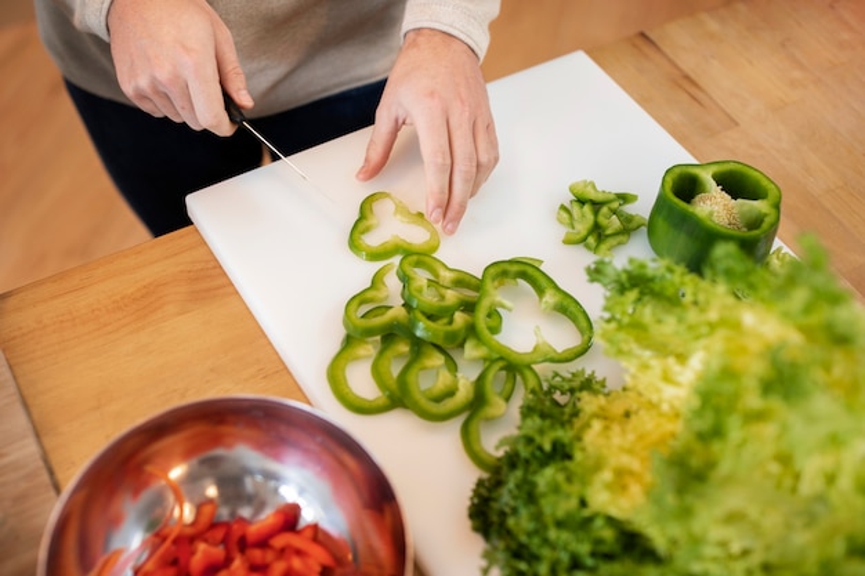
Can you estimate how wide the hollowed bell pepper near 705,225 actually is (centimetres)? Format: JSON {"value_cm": 8.5}
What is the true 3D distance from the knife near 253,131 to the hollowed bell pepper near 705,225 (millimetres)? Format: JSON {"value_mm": 293}
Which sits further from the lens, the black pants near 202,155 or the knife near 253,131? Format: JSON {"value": "black pants"}
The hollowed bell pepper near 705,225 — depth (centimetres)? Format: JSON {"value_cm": 86.3}
